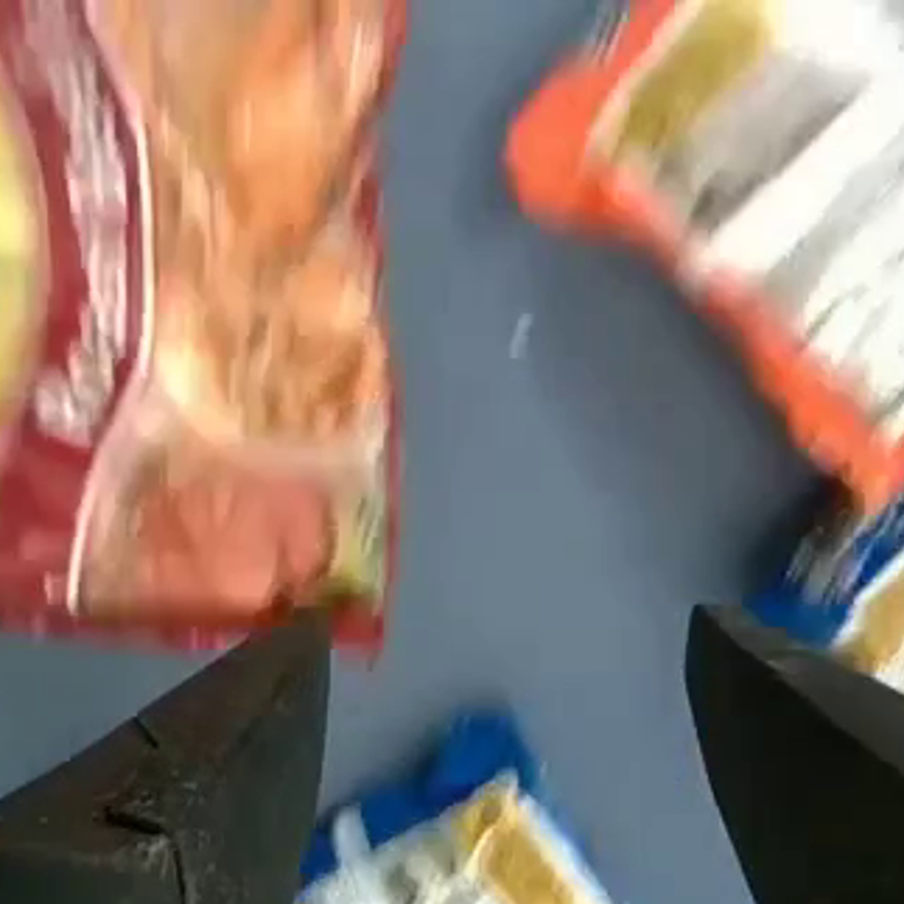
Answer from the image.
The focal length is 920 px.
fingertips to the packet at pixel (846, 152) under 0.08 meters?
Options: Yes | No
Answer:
No
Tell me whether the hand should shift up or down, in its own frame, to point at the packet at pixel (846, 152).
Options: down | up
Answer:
up
